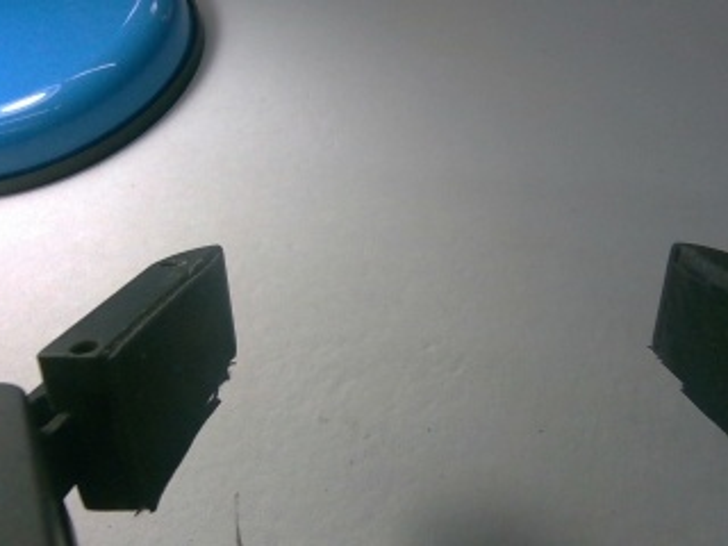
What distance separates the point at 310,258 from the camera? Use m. I'd say 0.156 m.
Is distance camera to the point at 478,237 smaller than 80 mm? no
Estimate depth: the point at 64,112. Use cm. Maybe 17.9 cm.
